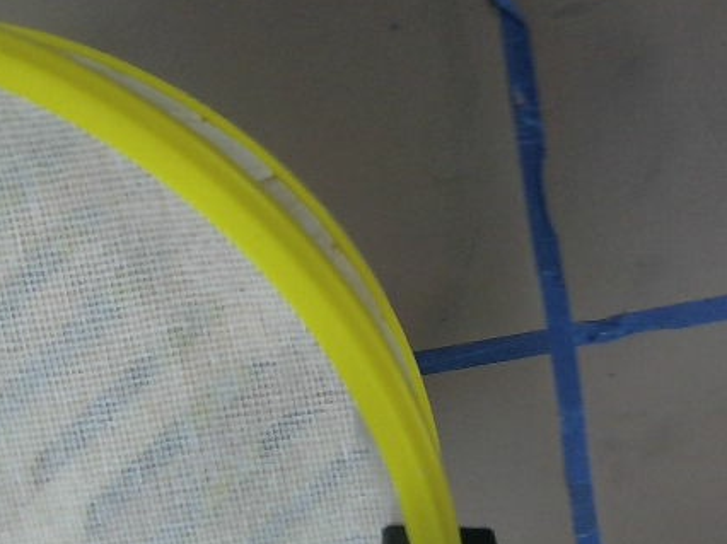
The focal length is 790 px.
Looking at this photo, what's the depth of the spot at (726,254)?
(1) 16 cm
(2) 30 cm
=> (2)
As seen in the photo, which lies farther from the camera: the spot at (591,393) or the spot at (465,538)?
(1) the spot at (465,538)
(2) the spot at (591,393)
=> (2)
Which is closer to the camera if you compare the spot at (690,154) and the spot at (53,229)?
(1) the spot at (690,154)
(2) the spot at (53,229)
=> (2)
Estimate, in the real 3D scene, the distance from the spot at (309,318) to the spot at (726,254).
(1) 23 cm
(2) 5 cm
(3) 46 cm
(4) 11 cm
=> (1)
